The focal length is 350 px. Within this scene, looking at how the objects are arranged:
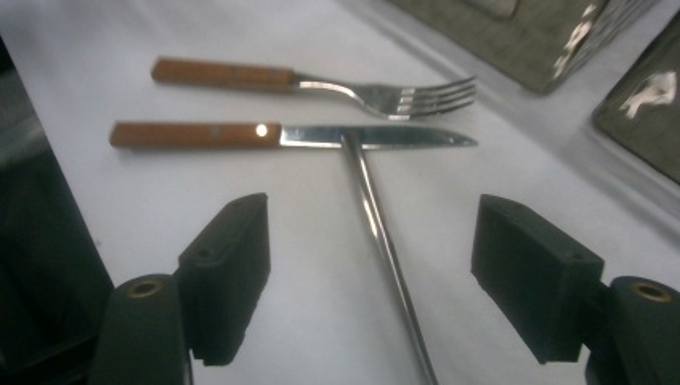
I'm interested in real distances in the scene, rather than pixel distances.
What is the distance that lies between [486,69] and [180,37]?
21.2 cm

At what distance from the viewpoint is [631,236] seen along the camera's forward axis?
6.19 inches

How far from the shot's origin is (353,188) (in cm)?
18.3

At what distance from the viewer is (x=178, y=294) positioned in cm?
6.4

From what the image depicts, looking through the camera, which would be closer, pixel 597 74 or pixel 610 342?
pixel 610 342

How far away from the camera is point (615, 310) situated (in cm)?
6.1

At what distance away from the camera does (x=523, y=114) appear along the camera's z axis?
19.3 cm

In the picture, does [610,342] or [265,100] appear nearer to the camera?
[610,342]

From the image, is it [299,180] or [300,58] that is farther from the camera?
[300,58]

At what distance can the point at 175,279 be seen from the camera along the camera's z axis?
6.7 cm

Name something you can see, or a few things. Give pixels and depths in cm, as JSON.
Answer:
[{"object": "spoon handle", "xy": [384, 241], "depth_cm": 16.8}, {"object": "knife blade", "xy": [377, 138], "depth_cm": 19.3}]

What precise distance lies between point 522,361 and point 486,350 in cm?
1.4

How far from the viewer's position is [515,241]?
8.1cm

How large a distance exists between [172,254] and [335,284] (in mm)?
85

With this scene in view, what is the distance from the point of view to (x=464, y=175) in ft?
0.59

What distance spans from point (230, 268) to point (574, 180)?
17.4 cm

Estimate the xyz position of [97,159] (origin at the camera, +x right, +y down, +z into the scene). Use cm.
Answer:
(-14.7, -2.0, 20.9)

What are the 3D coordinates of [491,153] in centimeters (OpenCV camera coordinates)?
(8.0, -2.1, 18.4)
